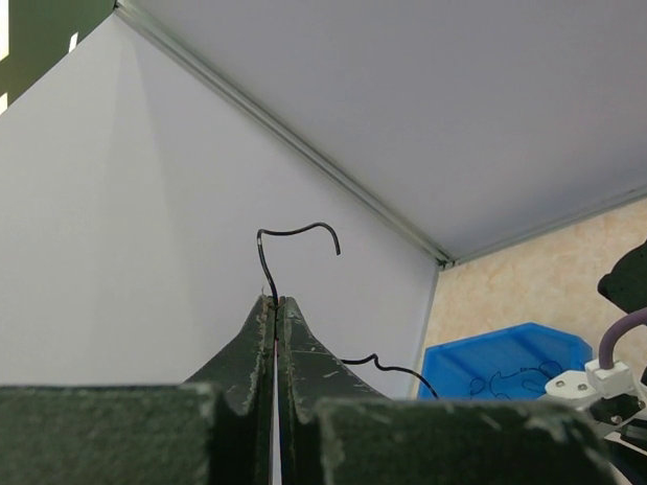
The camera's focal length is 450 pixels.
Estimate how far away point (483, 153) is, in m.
0.882
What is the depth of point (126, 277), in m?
0.765
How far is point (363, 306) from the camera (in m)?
0.996
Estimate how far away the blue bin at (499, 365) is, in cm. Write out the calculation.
Actual size ≈ 24.7 cm
Edge pixels: (433, 385), (589, 346)
Apparent size = √((589 - 433)² + (385 - 346)²) = 161 px
Depth = focal length × actual size / apparent size = 450 × 24.7 / 161 = 69.0 cm
